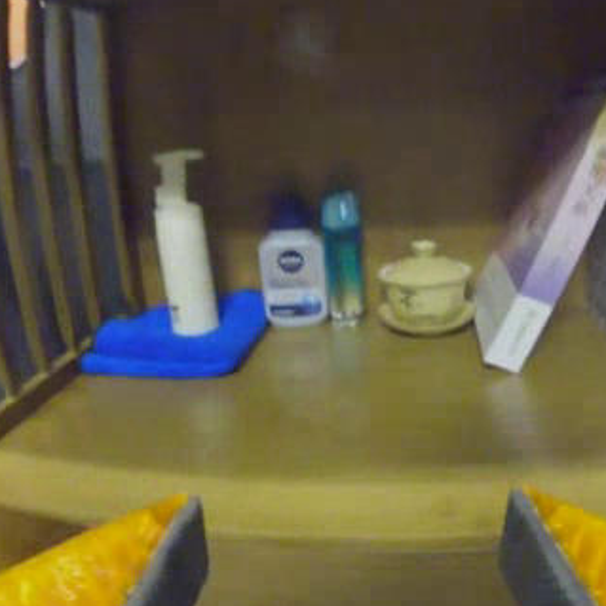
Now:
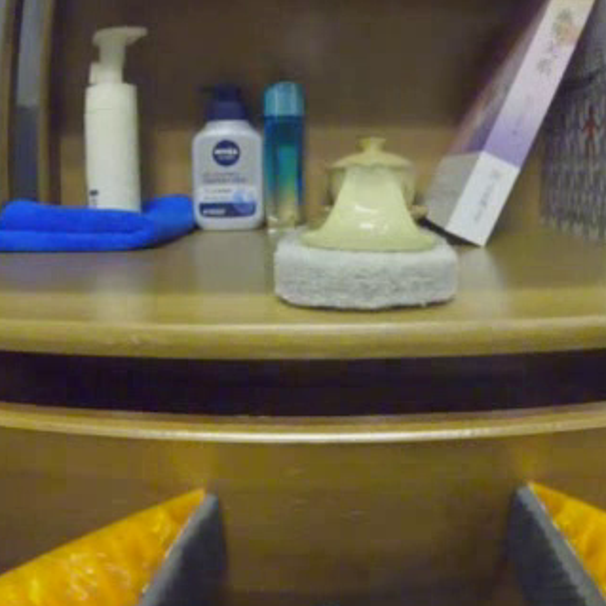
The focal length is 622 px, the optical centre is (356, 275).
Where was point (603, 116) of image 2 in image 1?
out of view
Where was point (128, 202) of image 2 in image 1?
[206, 318]
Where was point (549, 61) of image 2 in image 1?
[587, 203]
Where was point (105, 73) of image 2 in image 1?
[170, 195]
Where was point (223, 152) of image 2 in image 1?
[287, 261]
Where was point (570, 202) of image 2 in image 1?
out of view
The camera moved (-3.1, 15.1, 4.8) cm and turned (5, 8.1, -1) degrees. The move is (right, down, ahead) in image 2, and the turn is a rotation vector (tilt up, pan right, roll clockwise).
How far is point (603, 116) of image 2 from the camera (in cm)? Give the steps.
Match in image 1: out of view, so can't triangulate
Depth by eye ≈ 42.4 cm
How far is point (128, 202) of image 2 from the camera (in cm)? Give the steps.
Match in image 1: (206, 318)
Lens distortion: too large to triangulate
Depth by eye ≈ 48.1 cm
